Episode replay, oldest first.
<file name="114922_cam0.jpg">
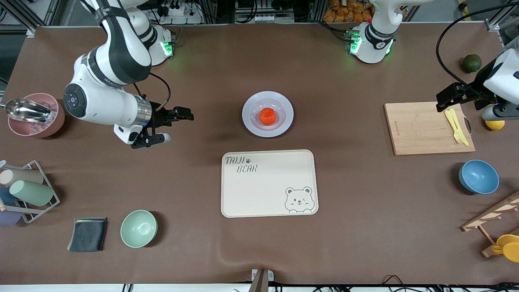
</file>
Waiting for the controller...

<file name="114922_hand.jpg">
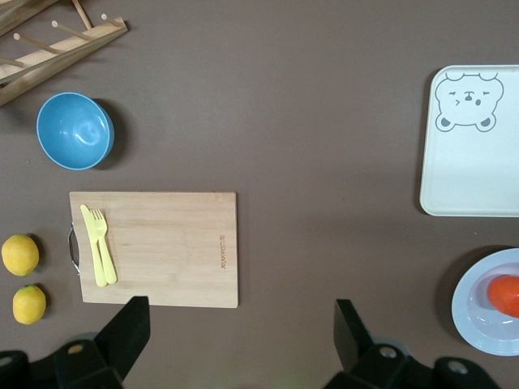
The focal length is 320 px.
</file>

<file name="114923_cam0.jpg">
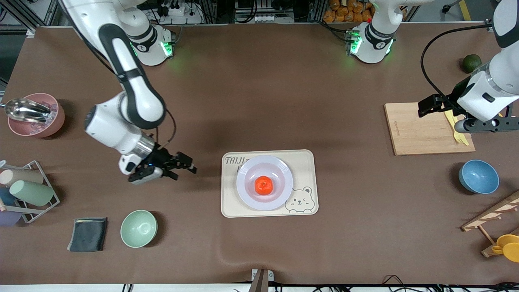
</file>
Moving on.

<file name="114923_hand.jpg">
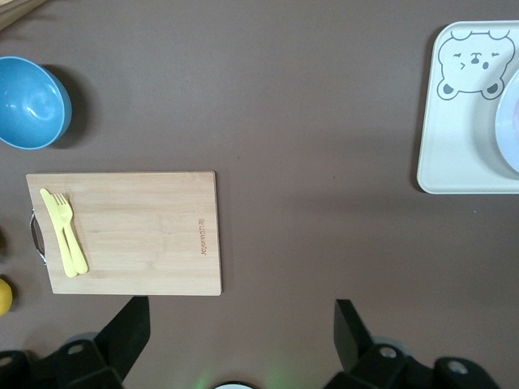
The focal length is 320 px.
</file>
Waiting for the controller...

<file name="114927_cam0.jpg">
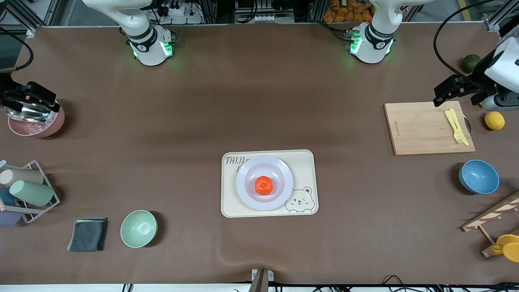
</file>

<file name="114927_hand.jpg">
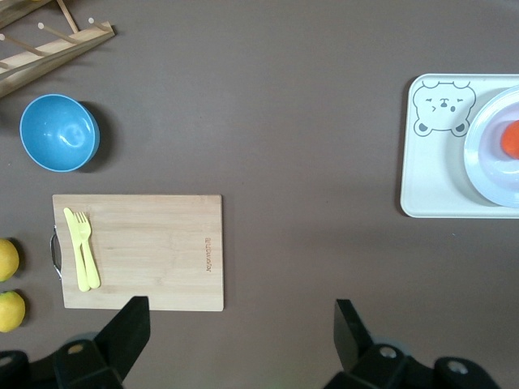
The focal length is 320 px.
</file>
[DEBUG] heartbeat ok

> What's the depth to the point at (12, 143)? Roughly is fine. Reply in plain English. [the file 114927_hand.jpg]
The point at (12, 143) appears at a camera distance of 61 centimeters.
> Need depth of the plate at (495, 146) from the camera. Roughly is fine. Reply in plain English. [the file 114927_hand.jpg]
The z-distance from the camera to the plate at (495, 146) is 59 centimeters.
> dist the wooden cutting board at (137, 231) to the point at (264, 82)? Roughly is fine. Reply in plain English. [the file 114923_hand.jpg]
As the crow flies, the wooden cutting board at (137, 231) to the point at (264, 82) is 34 centimeters.
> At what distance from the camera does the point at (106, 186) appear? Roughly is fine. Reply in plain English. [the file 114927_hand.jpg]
Along the camera's viewing axis, the point at (106, 186) is 62 centimeters out.
